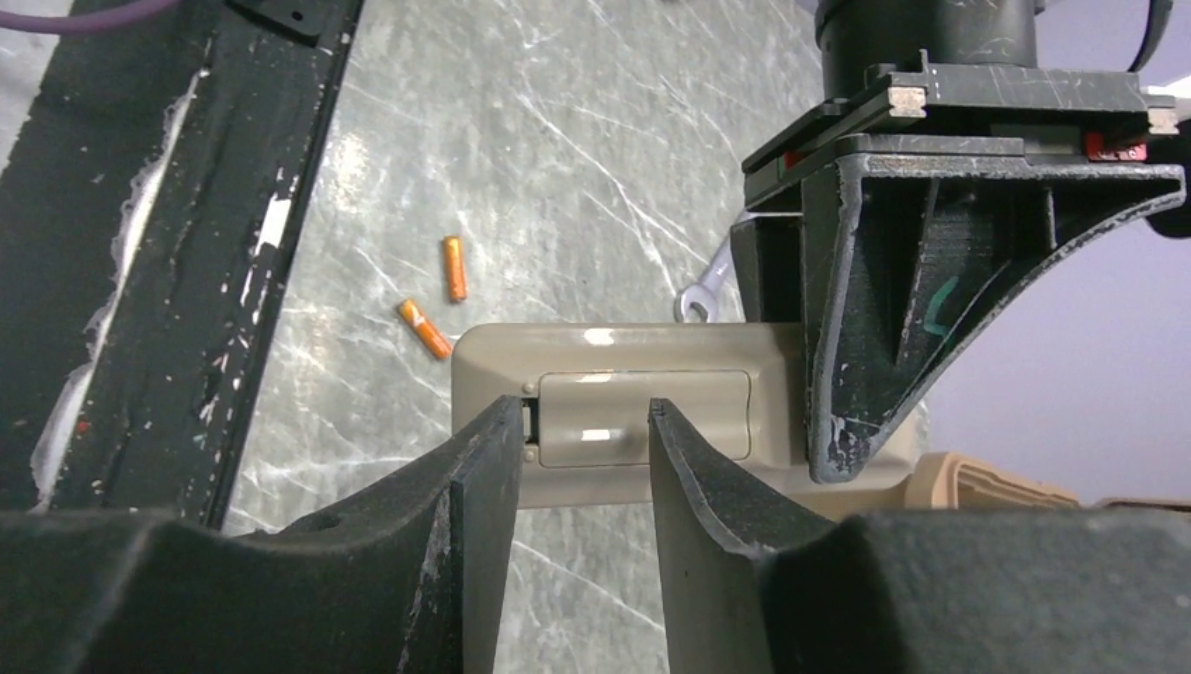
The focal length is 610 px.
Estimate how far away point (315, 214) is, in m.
0.363
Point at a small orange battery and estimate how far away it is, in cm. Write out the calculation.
Location: (452, 245)
Opposite edges: (450, 236), (459, 301)
Size in the image = √((459 − 450)² + (301 − 236)²) = 66 px
True size ≈ 4.4 cm
Depth = focal length × true size ÷ size in the image = 610 × 4.4 ÷ 66 = 40.7 cm
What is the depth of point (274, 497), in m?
0.325
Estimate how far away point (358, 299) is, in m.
0.369
